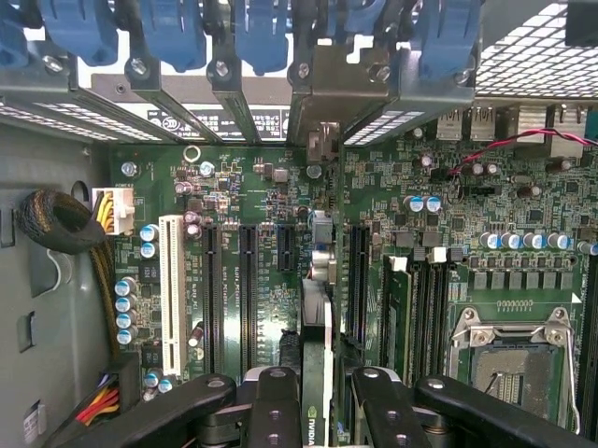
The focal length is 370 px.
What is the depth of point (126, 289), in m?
0.198
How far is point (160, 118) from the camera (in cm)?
13.5
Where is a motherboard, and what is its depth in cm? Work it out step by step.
Pixel: (463, 268)
Opposite edges: (115, 245), (588, 291)
Size in the image = √((588 − 115)² + (291 − 245)²) = 475 px
Real size ≈ 27.7 cm
Depth = focal length × real size ÷ size in the image = 370 × 27.7 ÷ 475 = 21.6 cm
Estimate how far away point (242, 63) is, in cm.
9.1
